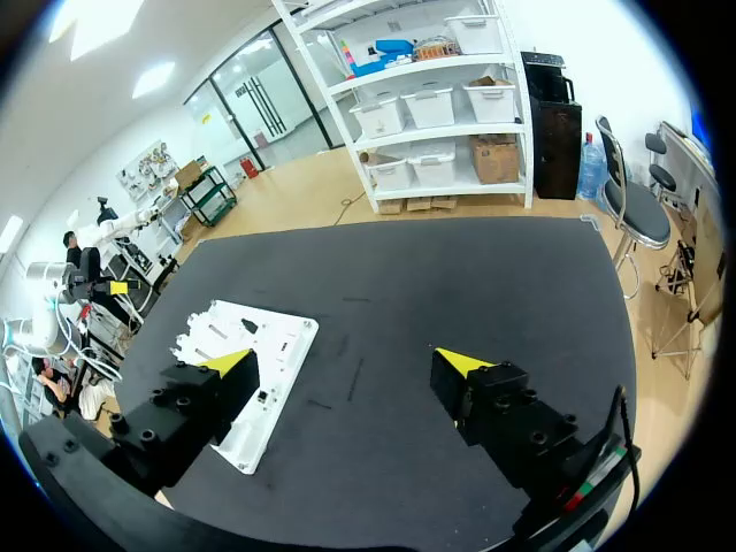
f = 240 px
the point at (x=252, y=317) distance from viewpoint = 16.2 inches
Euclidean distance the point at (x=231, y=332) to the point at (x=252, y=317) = 2.0 inches
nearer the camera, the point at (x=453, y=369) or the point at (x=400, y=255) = The point at (x=453, y=369)
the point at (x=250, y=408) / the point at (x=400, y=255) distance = 13.1 inches
